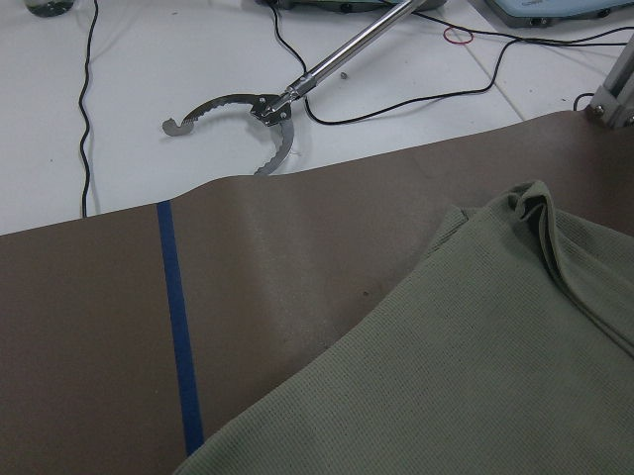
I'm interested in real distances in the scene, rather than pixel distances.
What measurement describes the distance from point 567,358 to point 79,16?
2.491ft

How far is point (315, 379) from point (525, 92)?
1.599 feet

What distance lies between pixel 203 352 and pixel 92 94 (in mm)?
444

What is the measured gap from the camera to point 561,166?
36.8 cm

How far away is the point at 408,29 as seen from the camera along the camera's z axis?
25.88 inches

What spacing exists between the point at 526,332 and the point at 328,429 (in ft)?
0.450

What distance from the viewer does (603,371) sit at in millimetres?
273

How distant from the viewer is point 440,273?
312mm

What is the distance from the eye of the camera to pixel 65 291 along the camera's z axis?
306mm

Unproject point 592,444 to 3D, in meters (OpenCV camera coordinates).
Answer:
(0.149, 0.111, 0.247)

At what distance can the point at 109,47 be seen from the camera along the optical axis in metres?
0.634

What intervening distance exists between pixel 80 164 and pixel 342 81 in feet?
1.077

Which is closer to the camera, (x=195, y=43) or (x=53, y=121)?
(x=53, y=121)

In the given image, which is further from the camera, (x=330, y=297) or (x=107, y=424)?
(x=330, y=297)

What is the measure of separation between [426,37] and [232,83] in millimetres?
282

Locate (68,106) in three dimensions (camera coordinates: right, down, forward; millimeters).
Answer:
(-307, -165, 567)

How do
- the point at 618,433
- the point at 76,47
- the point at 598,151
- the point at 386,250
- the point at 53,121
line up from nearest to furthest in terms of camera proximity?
the point at 618,433
the point at 386,250
the point at 598,151
the point at 53,121
the point at 76,47

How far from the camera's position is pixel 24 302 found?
11.90 inches

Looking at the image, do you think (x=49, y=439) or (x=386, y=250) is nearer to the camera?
(x=49, y=439)

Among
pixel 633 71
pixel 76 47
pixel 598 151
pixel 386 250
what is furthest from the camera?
pixel 76 47

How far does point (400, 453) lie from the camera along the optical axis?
0.819 feet

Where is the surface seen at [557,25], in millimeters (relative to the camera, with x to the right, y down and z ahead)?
(345, -310, 661)

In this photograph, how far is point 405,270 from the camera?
1.036ft
